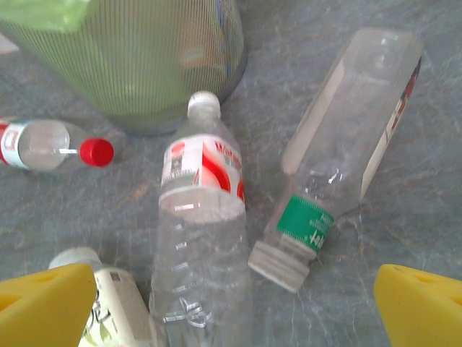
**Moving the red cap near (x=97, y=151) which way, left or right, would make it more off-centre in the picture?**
Left

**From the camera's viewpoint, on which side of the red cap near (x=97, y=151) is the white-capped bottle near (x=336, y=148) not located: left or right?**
Left

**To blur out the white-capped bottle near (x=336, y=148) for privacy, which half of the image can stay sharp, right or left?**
Left

